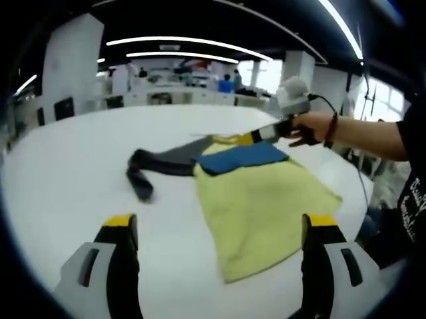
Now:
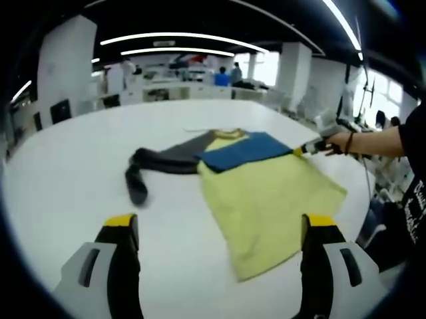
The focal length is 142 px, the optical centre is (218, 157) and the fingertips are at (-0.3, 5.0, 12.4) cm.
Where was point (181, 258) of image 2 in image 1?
[174, 257]
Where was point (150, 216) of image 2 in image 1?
[148, 216]
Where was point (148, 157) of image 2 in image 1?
[147, 159]
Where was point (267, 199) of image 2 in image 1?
[261, 203]
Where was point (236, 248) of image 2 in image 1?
[225, 250]
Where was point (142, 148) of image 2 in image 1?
[141, 149]
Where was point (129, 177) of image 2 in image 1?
[130, 177]
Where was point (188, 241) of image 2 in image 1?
[181, 241]
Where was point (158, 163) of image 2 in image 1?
[156, 165]
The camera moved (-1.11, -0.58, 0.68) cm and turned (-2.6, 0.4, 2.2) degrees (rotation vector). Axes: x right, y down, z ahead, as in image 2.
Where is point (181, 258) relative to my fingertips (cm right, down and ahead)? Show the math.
In image 1: (174, 257)
Lens distortion: too large to triangulate
Depth by eye ≈ 15.1 cm
Right of the camera ≈ -5.0 cm
Down from the camera ≈ 13.7 cm
Offset = (right, down, depth) - fingertips = (-5.0, 13.7, 15.1) - (-0.3, 5.0, 12.4) = (-4.7, 8.7, 2.7) cm
Between the fingers? no
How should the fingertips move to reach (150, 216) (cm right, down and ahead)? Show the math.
In image 1: (148, 216)
Lens distortion: too large to triangulate
Depth by eye ≈ 20.0 cm
Right of the camera ≈ -11.3 cm
Down from the camera ≈ 9.8 cm
Offset = (right, down, depth) - fingertips = (-11.3, 9.8, 20.0) - (-0.3, 5.0, 12.4) = (-11.0, 4.8, 7.6) cm
Between the fingers? no
